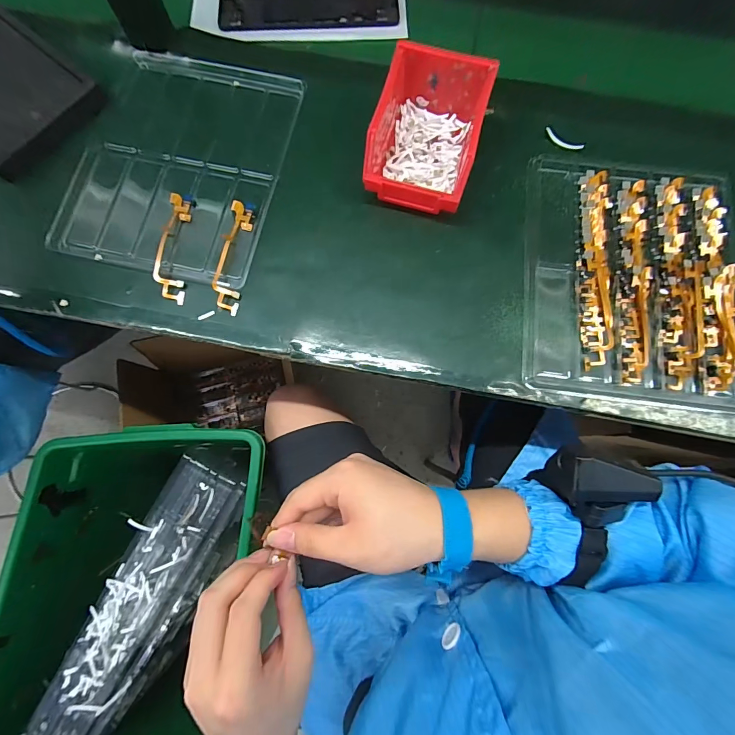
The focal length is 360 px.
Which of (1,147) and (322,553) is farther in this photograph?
(1,147)

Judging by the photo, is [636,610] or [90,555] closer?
[636,610]

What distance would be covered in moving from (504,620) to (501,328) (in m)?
0.260

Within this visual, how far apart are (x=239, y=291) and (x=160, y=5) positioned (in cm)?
39.3

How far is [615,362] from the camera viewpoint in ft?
1.224

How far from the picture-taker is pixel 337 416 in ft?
1.776

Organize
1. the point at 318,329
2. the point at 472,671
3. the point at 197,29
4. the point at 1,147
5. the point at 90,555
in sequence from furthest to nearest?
the point at 90,555, the point at 197,29, the point at 1,147, the point at 318,329, the point at 472,671

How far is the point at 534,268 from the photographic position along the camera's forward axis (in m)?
0.396

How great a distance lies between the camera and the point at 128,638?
480 mm

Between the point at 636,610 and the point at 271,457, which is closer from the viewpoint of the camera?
the point at 636,610

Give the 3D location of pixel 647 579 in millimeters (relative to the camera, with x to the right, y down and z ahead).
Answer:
(197, 149, 257)

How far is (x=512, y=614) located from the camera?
0.931 ft

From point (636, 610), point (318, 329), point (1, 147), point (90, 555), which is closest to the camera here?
point (636, 610)

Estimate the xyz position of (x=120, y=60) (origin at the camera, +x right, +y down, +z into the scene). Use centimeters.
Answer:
(-31.2, -38.8, 46.1)

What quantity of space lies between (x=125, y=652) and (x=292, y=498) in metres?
0.445

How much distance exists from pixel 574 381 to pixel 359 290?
0.238 meters

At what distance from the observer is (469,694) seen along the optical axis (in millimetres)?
231

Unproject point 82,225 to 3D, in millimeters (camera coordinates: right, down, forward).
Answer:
(-321, -159, 410)

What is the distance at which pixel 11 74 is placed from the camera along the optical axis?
0.455 m

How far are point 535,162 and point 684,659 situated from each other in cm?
46.3

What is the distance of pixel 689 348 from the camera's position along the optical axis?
14.64 inches

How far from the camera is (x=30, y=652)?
495 millimetres

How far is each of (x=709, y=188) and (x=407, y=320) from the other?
38.4 centimetres
